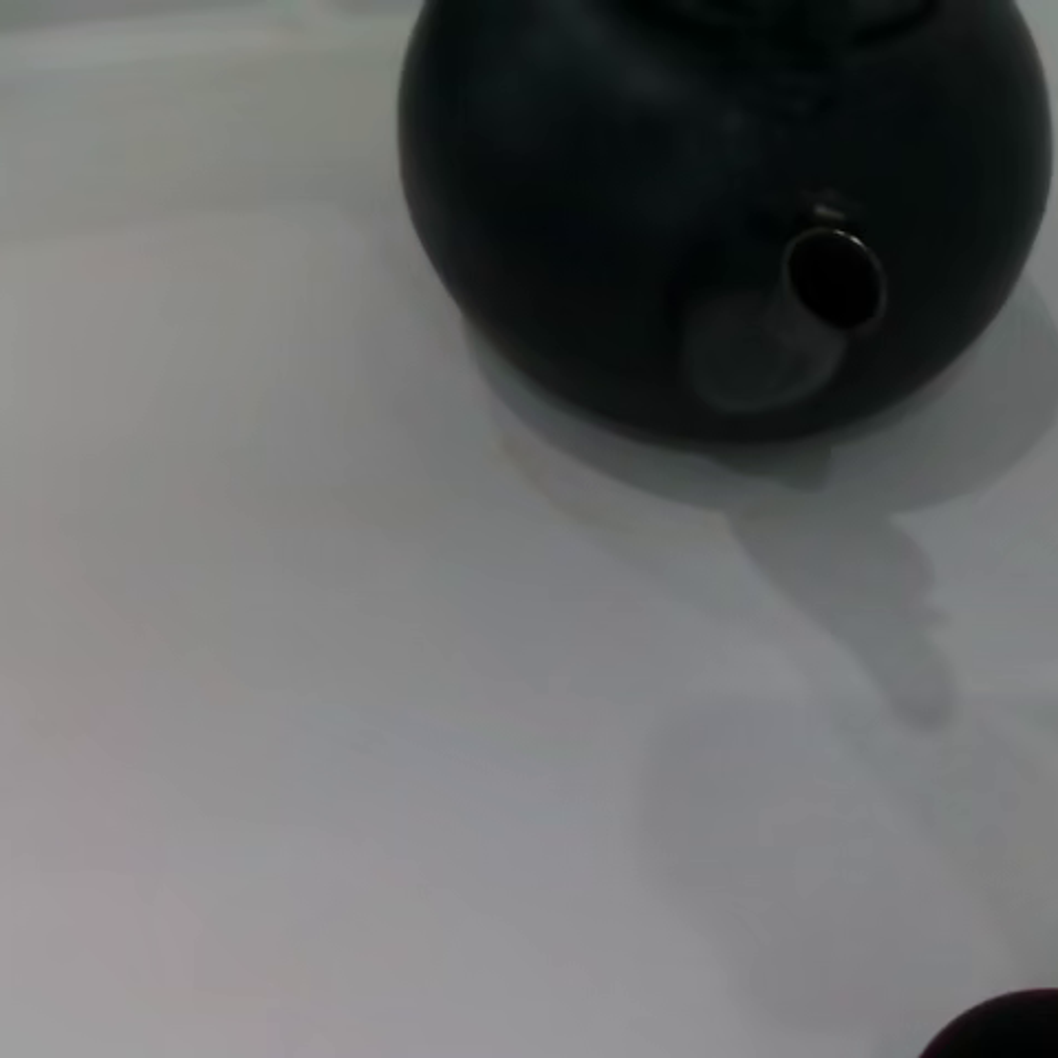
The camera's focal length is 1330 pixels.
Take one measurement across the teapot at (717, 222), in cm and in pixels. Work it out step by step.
True span ≈ 12.2 cm
Edge pixels: (413, 222), (1039, 222)
Span in pixels = 1039 - 413 = 626 px
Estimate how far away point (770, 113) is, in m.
0.219
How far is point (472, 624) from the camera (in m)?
0.245
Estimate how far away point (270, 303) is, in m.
0.298
